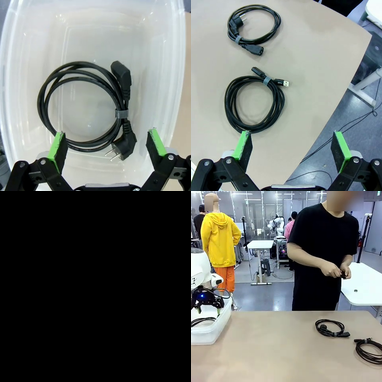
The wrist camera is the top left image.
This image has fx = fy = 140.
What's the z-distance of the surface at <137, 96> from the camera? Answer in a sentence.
The depth at the surface at <137, 96> is 237 millimetres.

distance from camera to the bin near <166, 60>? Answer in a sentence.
Measured from the camera, the bin near <166, 60> is 143 millimetres away.

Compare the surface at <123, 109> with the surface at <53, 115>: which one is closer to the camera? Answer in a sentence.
In the depth comparison of the surface at <123, 109> and the surface at <53, 115>, the closer one is the surface at <123, 109>.

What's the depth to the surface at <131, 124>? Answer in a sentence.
The surface at <131, 124> is at a depth of 248 millimetres.

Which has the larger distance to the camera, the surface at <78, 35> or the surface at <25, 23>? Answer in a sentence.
Looking at the surface at <78, 35> and the surface at <25, 23>, the one further back is the surface at <78, 35>.

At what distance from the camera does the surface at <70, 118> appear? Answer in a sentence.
The surface at <70, 118> lies at roughly 261 millimetres from the camera.

